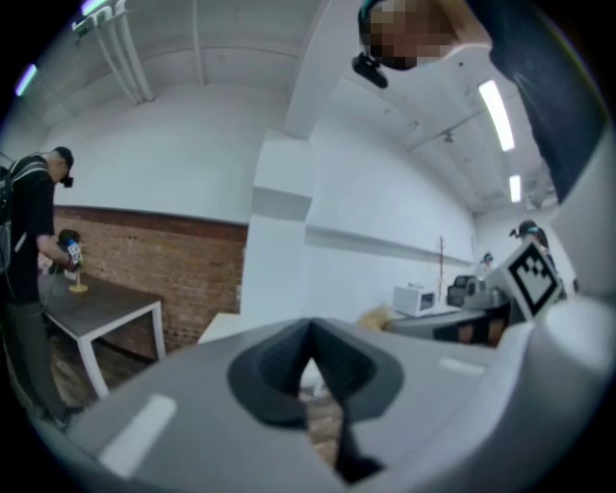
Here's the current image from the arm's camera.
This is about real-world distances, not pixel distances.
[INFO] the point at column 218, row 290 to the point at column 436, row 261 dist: 3038 millimetres
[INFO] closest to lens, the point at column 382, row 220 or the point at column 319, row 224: the point at column 319, row 224
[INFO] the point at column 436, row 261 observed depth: 1986 millimetres
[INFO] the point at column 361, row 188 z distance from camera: 1360 millimetres
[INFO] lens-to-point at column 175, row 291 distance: 887 millimetres
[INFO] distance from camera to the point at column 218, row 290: 1003 millimetres
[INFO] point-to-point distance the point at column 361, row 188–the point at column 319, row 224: 646 millimetres
